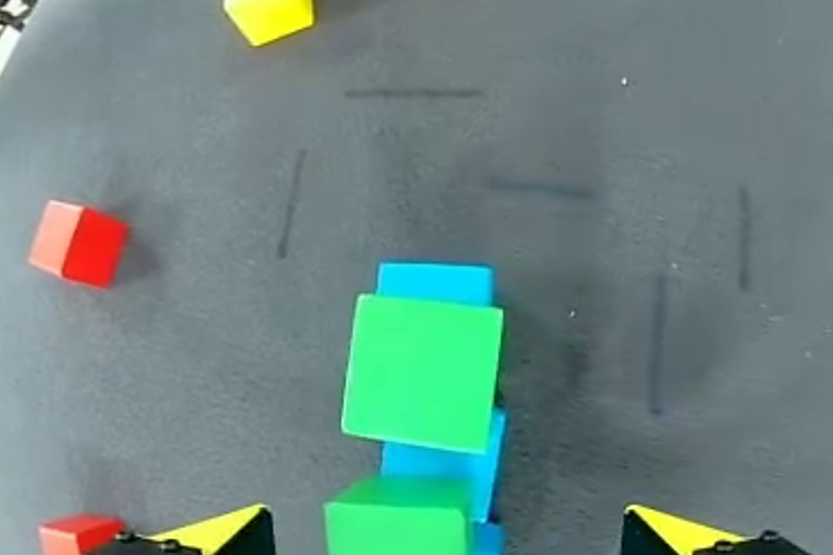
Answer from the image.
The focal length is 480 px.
Q1. how wide would u say the green cube seen at [422, 355] is
Use cm. Reply in plain English.
A1. A gripper closing on the green cube seen at [422, 355] needs an opening of about 2.9 centimetres.

Q2. Say which is nearer to the lens: the red cube seen at [78, 242] or the green cube seen at [422, 355]. Reply in plain English.
A2. In this photo, of the red cube seen at [78, 242] and the green cube seen at [422, 355], the one closer to the camera is the green cube.

